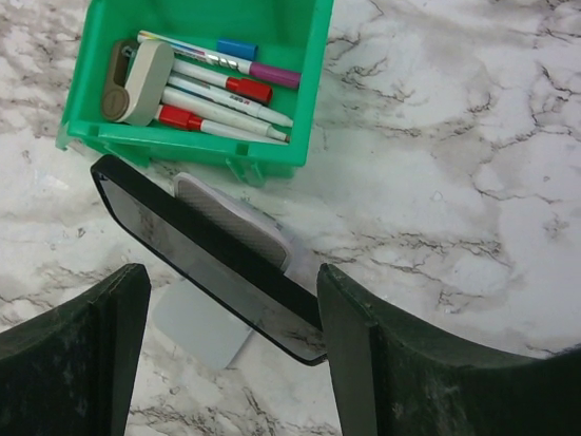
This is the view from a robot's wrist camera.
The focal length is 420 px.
Operator: From the tips of the fingers, how far forward along the approach axis is the phone at (220, 266)?
Robot: 0.026 m
